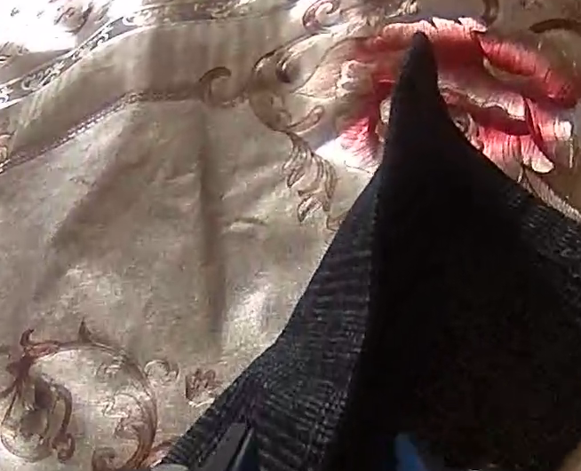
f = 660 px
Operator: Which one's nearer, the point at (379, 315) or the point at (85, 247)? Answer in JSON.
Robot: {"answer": "point at (379, 315)"}
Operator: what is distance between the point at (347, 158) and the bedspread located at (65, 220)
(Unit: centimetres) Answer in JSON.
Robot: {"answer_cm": 11.1}
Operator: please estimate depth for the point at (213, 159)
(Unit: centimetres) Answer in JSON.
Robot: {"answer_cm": 24.9}
